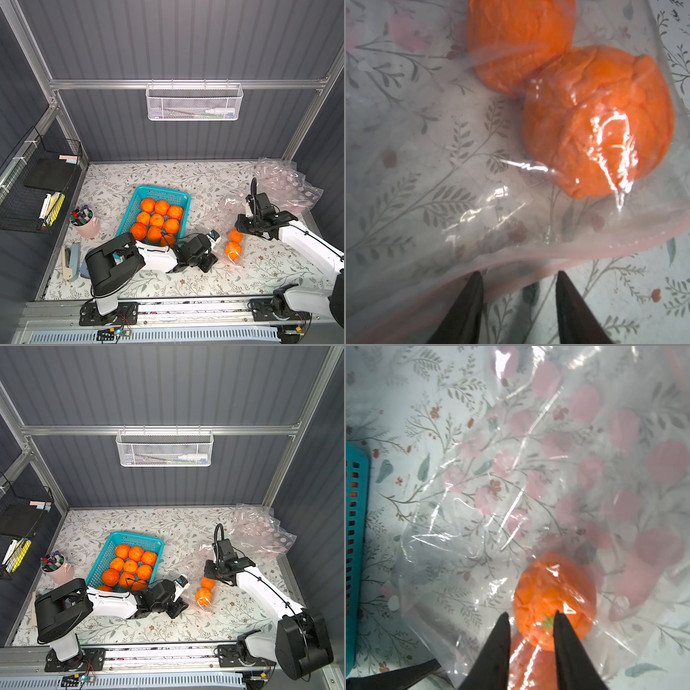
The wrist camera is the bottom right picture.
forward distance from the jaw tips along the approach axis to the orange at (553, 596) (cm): 3.9
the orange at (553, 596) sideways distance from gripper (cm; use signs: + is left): -1.3
